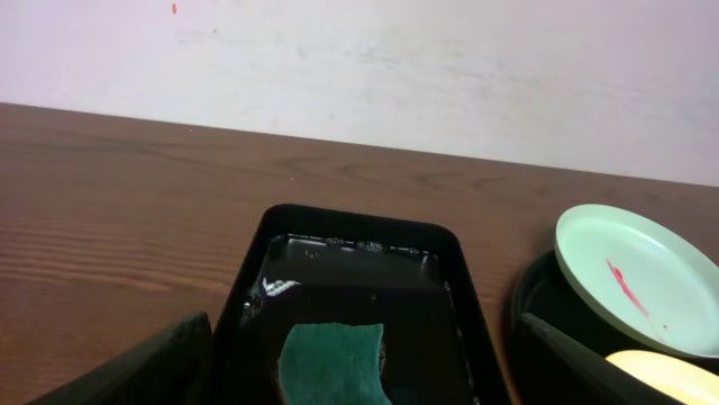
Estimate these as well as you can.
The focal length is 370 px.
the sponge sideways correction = Left: 2 cm
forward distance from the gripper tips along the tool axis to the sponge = 11 cm
